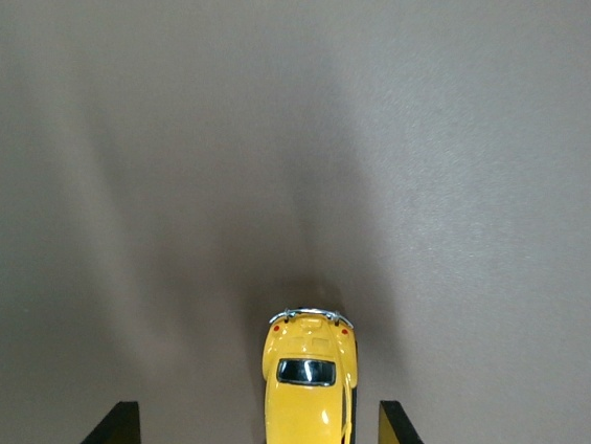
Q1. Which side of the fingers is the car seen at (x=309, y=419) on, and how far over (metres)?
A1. Right: 0.021 m.

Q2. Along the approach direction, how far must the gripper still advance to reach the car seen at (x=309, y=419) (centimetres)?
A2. 1.3 cm.

